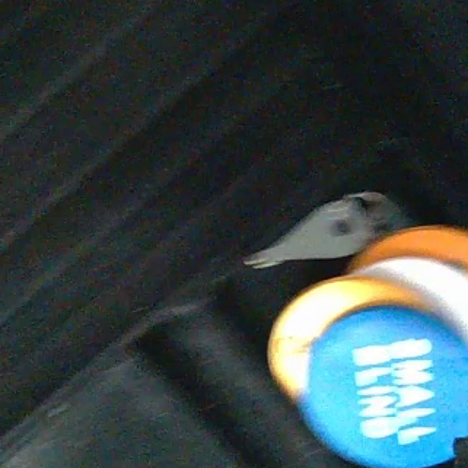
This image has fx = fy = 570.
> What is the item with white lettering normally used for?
It is normally used in poker to mark the player who posts the small blind.
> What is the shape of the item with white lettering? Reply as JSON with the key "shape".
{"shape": "round"}
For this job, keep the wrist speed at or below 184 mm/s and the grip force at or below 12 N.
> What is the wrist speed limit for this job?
The wrist speed limit is 184 mm/s.
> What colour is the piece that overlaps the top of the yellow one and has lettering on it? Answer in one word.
Blue
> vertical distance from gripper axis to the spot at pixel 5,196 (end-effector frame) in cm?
up by 1.3
